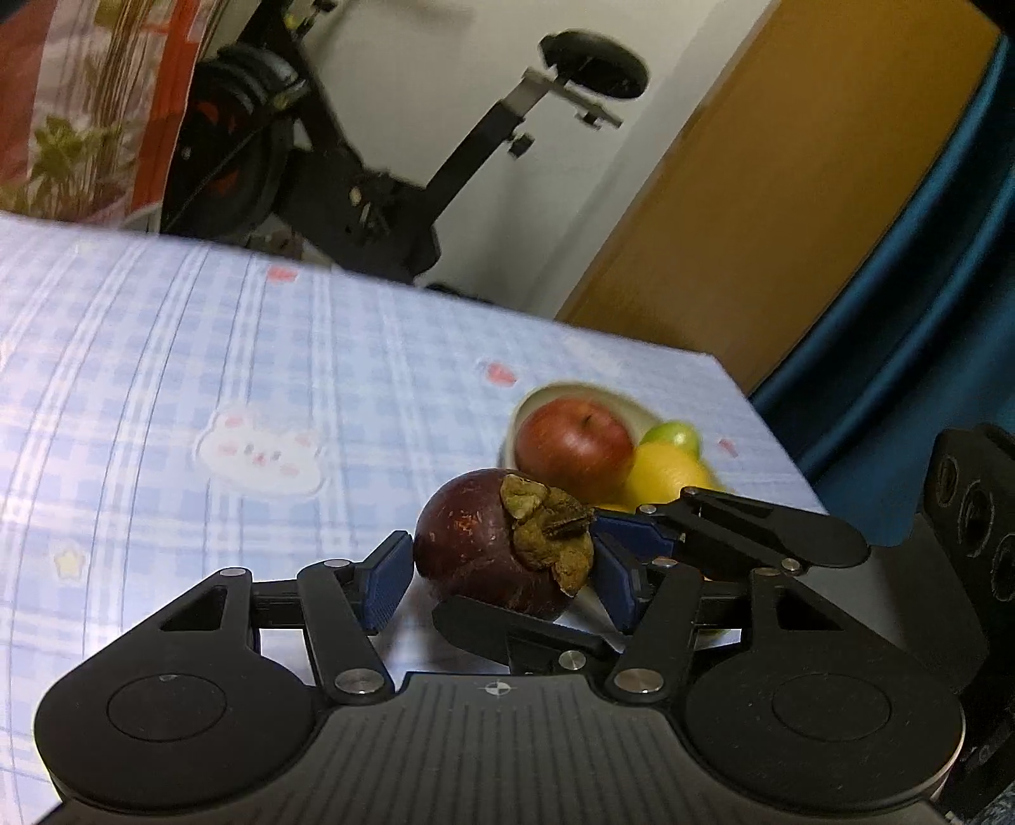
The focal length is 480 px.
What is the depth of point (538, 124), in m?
0.973
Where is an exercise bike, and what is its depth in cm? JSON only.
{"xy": [238, 167], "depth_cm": 81.1}
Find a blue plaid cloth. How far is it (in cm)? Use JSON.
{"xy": [128, 336], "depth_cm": 20.2}
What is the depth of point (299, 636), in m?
0.153
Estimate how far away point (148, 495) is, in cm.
16.0
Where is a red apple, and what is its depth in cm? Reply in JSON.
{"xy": [572, 445], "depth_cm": 22.7}
